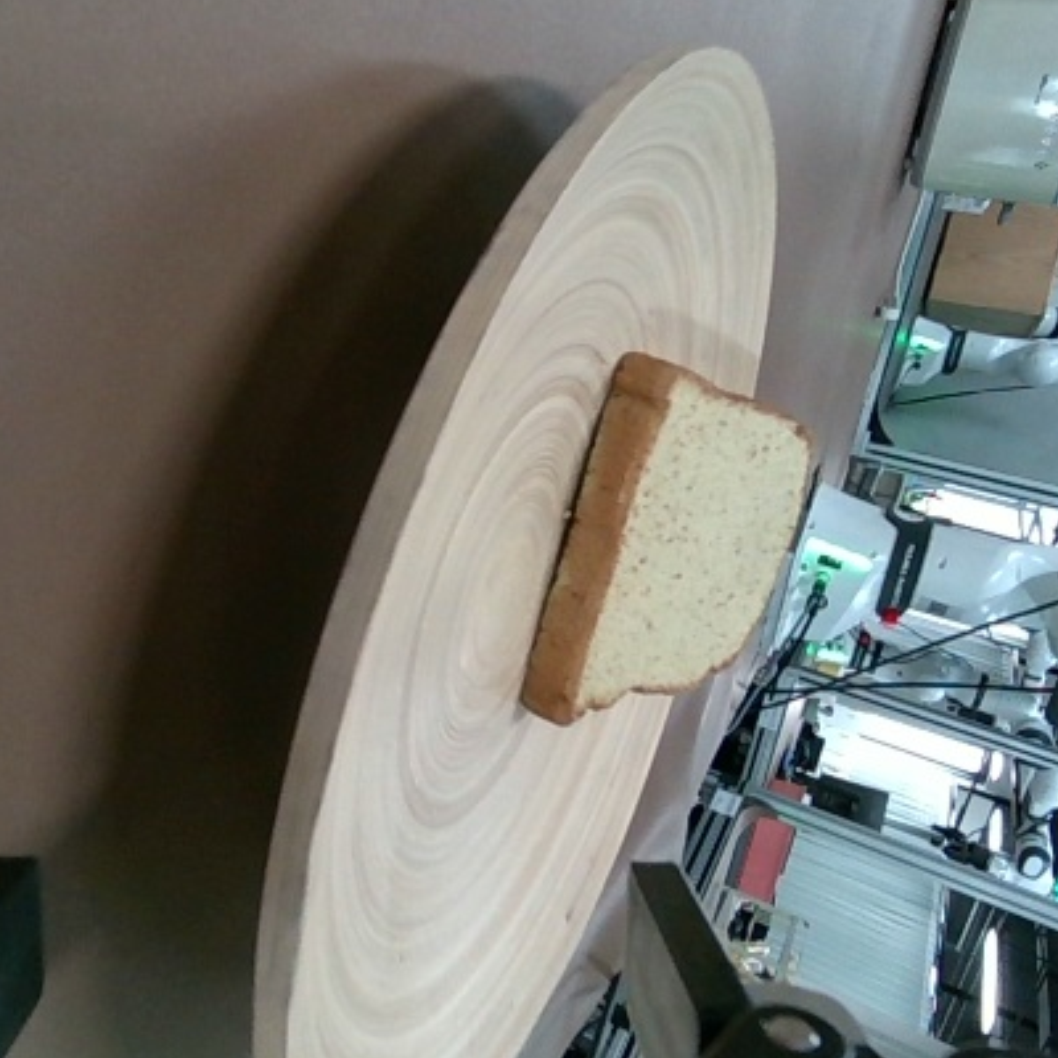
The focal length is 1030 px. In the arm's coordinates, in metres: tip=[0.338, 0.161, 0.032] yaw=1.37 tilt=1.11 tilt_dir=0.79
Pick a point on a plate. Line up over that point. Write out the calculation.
Plate: pixel (450, 752)
Going straight down, the gripper lands at: (145, 785)
Error right in the picture: about 0.085 m
Error up in the picture: about -0.065 m, ignoring height (the point only appears above the landing spot because of the viewpoint)
Picture right, in the arm's axes = (cos(yaw), sin(yaw)) = (cos(1.37), sin(1.37)) = (0.199, 0.980)
Picture up, in the arm's axes = (-sin(yaw), cos(yaw)) = (-0.980, 0.199)
Move = error right * picture right + error up * picture up = 0.085 * (0.199, 0.980) + (-0.065) * (-0.980, 0.199) = (0.081, 0.070) m
New position = tip + move = (0.338, 0.161) + (0.081, 0.070) = (0.419, 0.231) m
Length of the move = sqrt(0.081^2 + 0.070^2) = 0.107 m
Already lined up (within 0.02 m)? 0.107 >= 0.02, so no
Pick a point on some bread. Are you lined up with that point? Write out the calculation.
Bread: pixel (686, 527)
Going straight down, the gripper lands at: (145, 785)
Error right in the picture: about 0.186 m
Error up in the picture: about -0.047 m, ignoring height (the point only appears above the landing spot because of the viewpoint)
Picture right, in the arm's axes = (cos(yaw), sin(yaw)) = (cos(1.37), sin(1.37)) = (0.199, 0.980)
Picture up, in the arm's axes = (-sin(yaw), cos(yaw)) = (-0.980, 0.199)
Move = error right * picture right + error up * picture up = 0.186 * (0.199, 0.980) + (-0.047) * (-0.980, 0.199) = (0.083, 0.173) m
New position = tip + move = (0.338, 0.161) + (0.083, 0.173) = (0.421, 0.334) m
Length of the move = sqrt(0.083^2 + 0.173^2) = 0.192 m
Lined up (within 0.02 m)? 0.192 >= 0.02, so no
